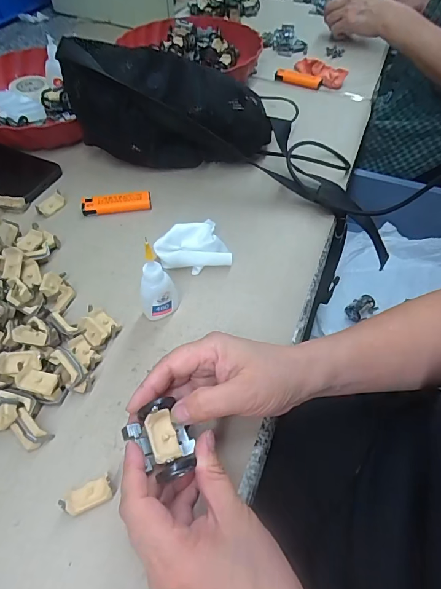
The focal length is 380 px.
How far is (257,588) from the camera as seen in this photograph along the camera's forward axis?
7.72 inches

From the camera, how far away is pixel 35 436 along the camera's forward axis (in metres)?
0.284

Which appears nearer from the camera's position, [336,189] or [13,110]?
[336,189]

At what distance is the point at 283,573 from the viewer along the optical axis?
0.208m

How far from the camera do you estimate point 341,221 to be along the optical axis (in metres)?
0.448

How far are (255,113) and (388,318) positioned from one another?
31.5 cm

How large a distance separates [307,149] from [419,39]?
36.0 centimetres

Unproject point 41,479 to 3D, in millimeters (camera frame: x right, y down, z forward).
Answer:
(-132, 137, 277)

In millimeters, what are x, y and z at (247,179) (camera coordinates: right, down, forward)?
(35, -149, 486)

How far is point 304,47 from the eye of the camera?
73.3 cm

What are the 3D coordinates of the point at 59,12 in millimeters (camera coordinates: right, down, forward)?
(-385, -672, 895)

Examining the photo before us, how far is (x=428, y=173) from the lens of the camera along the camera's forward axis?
78.4 cm

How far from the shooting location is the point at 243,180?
0.486m

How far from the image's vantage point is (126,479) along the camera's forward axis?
0.221 metres

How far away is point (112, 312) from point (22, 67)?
53.2 centimetres

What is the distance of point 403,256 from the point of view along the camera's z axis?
2.493 ft

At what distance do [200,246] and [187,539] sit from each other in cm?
26.1

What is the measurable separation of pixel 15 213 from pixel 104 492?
13.59 inches

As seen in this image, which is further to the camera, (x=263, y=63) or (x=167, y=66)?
(x=263, y=63)

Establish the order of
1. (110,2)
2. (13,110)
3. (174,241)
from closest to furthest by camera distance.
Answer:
(174,241), (13,110), (110,2)

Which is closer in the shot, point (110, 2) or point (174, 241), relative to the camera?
point (174, 241)

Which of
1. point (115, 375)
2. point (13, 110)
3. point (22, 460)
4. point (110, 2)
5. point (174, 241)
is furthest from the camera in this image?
point (110, 2)

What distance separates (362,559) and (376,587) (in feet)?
0.070
